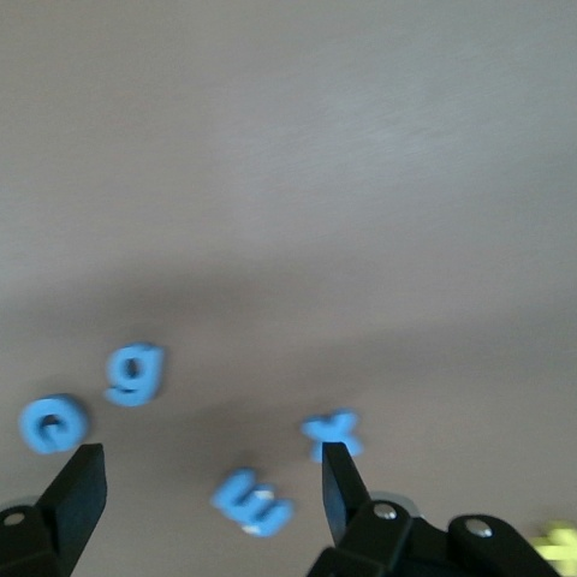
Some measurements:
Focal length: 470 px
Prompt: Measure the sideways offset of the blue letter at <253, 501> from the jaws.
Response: 1.7 cm right

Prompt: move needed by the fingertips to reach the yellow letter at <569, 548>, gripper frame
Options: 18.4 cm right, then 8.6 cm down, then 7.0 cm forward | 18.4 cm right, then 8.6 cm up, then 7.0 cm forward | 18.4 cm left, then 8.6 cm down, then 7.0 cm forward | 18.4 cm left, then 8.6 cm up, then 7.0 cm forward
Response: 18.4 cm right, then 8.6 cm down, then 7.0 cm forward

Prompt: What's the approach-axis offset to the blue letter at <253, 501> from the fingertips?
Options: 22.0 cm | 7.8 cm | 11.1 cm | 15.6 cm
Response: 7.8 cm

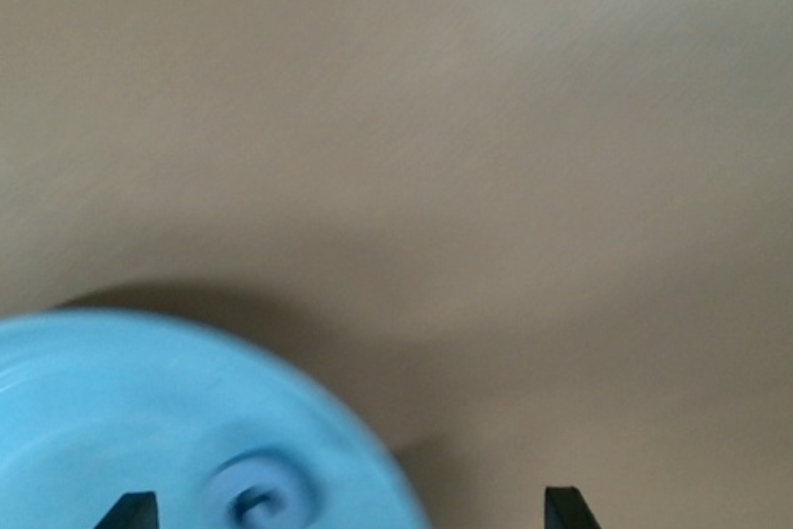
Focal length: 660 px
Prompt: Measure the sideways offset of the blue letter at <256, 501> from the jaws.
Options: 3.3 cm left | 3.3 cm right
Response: 3.3 cm left

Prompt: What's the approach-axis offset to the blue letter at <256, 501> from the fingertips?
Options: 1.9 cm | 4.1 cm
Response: 4.1 cm

